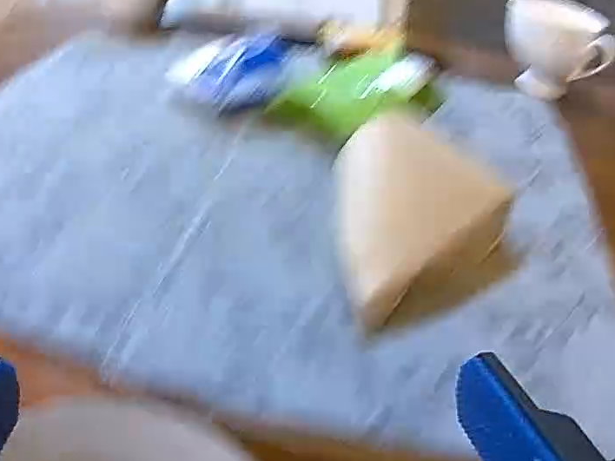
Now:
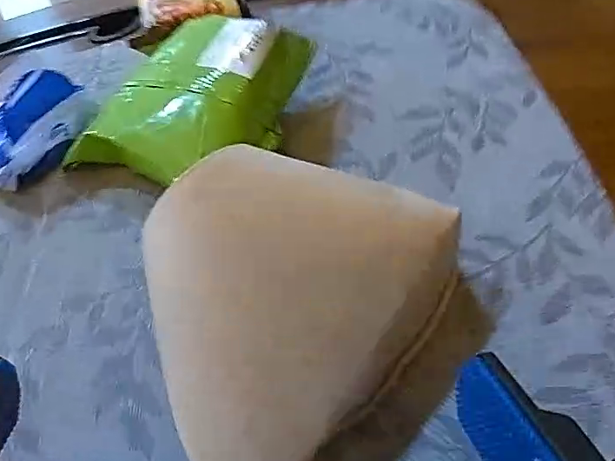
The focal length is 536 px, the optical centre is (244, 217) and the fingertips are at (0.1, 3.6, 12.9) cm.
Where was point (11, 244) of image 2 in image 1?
[212, 144]
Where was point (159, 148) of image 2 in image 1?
[344, 117]
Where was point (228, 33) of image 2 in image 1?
[402, 65]
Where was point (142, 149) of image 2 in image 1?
[329, 115]
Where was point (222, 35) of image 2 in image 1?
[399, 65]
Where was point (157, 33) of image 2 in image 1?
[347, 50]
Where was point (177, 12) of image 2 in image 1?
[362, 42]
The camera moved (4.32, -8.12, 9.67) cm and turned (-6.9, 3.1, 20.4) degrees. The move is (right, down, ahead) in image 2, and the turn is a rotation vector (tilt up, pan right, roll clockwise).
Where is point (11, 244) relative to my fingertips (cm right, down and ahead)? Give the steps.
Same point in image 1: (212, 144)
Lens distortion: significant, but it mostly cancels in the depth
With the camera's turn undone = (212, 144) rotated by (6.9, -3.1, -20.4) degrees = (147, 99)
Shift in y = 99 − 244 = -145 px
Pixels from centre = 99 − 217 = -118 px
Depth = (focal length × move down − pixels from centre × move ahead) ÷ shift = (536 × (-8.12) − (-118) × 9.67) ÷ (-145) = (-4352.32 − (-1141.06)) ÷ (-145) = -3211.26 ÷ (-145) = 22.1 cm
Right of the camera ≈ -10.3 cm
Down from the camera ≈ 1.2 cm
From the fingertips = (right, down, depth) − fingertips = (-10.3, 1.2, 22.1) − (0.1, 3.6, 12.9) = (-10.4, -2.4, 9.2) cm
Would the fingertips close on that exact spot? no
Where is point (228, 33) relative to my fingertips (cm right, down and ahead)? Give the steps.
Same point in image 1: (402, 65)
Lens distortion: too large to triangulate
Depth by eye ≈ 20.4 cm
Right of the camera ≈ -0.6 cm
Down from the camera ≈ -7.3 cm
From the fingertips = (right, down, depth) − fingertips = (-0.6, -7.3, 20.4) − (0.1, 3.6, 12.9) = (-0.7, -10.9, 7.5) cm
Would the fingertips close on that exact spot? no
